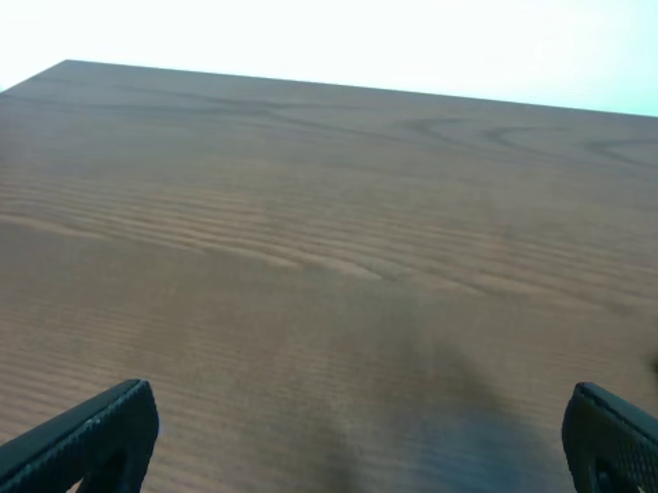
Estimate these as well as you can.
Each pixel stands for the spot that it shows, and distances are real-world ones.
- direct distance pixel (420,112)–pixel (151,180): 30.7 cm.
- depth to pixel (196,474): 22.5 cm.
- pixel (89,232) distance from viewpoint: 36.3 cm.
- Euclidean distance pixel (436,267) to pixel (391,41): 33.9 cm.
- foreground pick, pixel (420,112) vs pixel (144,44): Pixel (420,112).
